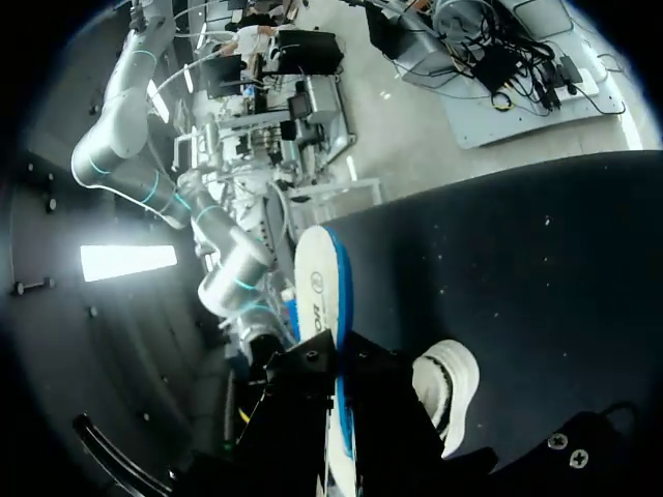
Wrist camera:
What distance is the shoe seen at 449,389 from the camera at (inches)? about 6.9in
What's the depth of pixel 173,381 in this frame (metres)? about 2.248m
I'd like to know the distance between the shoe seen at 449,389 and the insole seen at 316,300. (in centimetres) about 18.3cm
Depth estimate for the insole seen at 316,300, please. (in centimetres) about 11.8cm
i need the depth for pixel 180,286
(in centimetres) about 363.2cm
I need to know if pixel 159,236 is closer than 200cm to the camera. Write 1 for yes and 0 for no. 0
